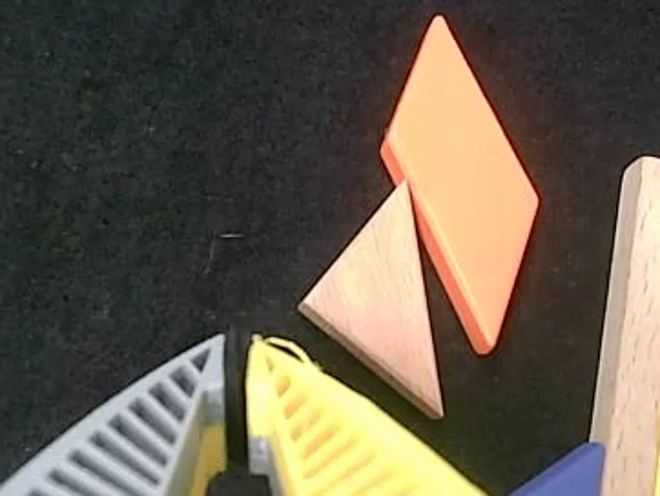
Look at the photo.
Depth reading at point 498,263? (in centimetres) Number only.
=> 17.2
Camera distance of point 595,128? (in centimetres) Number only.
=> 19.2
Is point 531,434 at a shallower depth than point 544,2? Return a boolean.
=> true
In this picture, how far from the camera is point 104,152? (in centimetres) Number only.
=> 17.1
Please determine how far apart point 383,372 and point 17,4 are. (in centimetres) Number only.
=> 11.2
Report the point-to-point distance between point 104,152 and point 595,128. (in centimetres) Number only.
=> 10.9
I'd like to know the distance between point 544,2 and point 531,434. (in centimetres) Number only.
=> 10.1
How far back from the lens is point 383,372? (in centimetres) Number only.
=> 16.2
